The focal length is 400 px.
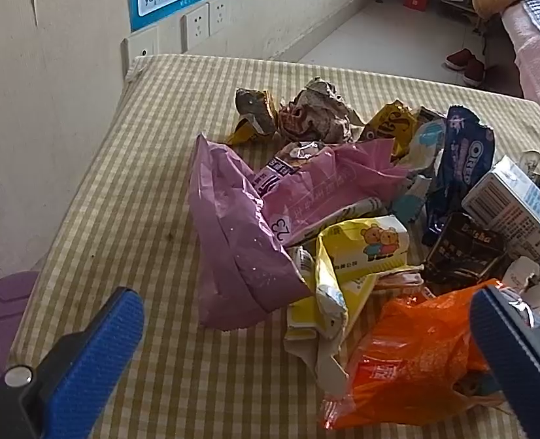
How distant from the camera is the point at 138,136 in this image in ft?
1.179

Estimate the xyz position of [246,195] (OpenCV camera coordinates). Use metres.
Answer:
(-0.013, -0.013, 0.219)

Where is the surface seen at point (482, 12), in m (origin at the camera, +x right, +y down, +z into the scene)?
(0.809, -0.787, 1.240)

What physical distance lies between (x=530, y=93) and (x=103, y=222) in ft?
2.577

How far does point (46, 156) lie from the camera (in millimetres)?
595

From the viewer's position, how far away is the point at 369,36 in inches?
66.26

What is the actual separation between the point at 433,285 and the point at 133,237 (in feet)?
0.704

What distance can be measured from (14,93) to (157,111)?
0.932 ft

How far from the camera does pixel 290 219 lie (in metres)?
0.263

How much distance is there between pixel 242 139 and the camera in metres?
0.354

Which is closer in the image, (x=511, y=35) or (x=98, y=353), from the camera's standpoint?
(x=98, y=353)

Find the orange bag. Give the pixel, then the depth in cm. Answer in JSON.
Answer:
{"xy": [409, 358], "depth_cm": 19.0}

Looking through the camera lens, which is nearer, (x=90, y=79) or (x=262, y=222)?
(x=262, y=222)

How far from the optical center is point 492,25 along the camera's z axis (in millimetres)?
1787

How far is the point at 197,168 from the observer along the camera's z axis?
241 millimetres

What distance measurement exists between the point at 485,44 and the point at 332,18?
0.876 metres

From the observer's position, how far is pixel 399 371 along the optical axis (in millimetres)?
188

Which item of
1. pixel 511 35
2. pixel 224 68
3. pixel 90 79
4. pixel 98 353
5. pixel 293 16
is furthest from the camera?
pixel 293 16
